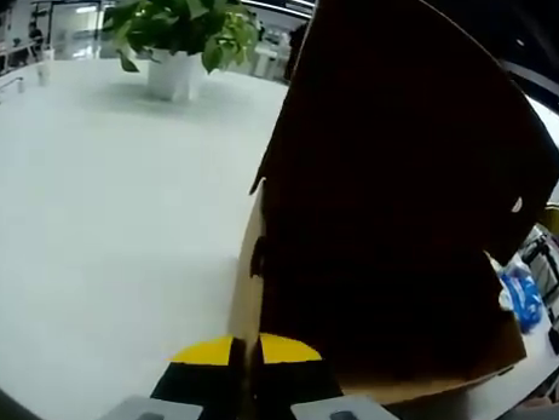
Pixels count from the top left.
Question: Please determine whether the surface at [203, 372] is closer to the camera than the surface at [197, 154].
Answer: Yes

Question: Please determine whether the surface at [196, 16] is closer to the camera than the surface at [231, 253].
Answer: No

Question: Please determine whether the surface at [213, 305] is closer to the camera than the surface at [96, 179].
Answer: Yes

